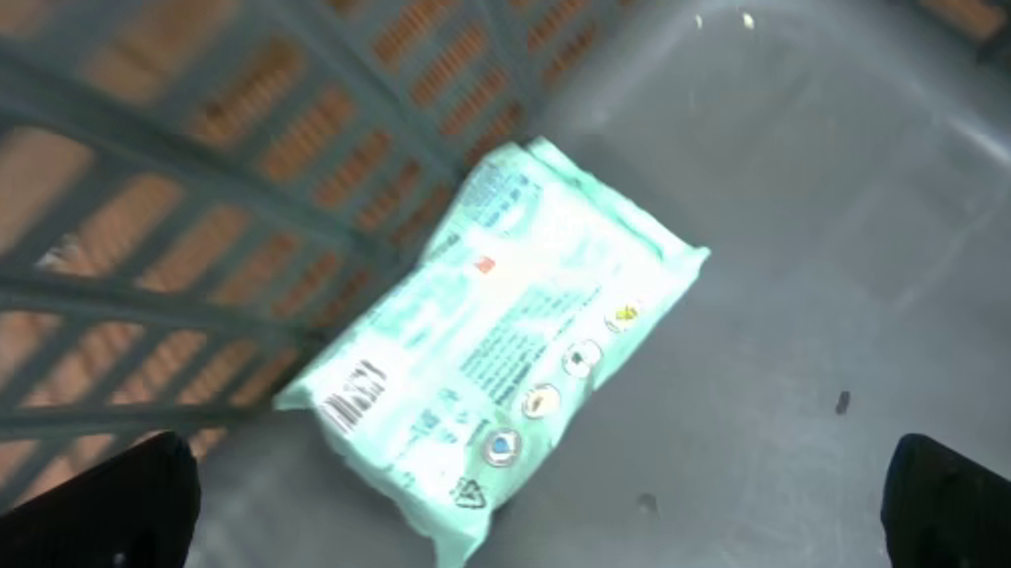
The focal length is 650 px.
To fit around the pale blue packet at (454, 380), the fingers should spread 7.0 cm.
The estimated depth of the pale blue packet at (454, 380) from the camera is 21.1 cm.
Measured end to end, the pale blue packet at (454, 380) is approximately 12.5 cm.
